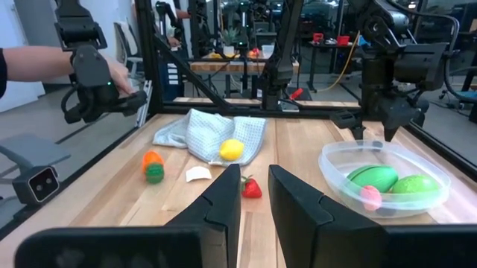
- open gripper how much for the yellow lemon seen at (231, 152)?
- 0.05 m.
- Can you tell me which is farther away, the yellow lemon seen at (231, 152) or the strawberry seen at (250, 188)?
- The yellow lemon.
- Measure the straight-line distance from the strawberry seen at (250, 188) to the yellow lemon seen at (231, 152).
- 0.11 m.
